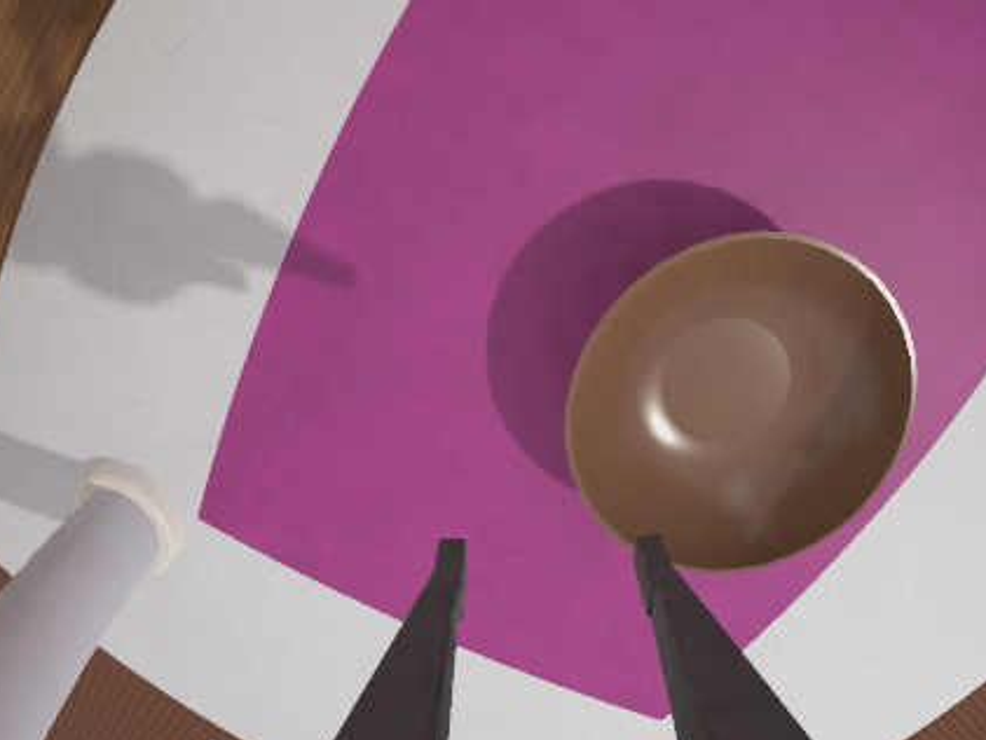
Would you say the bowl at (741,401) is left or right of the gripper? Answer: Right.
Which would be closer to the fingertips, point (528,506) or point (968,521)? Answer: Point (528,506).
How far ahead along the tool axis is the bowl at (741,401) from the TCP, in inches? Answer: 6.3 inches.
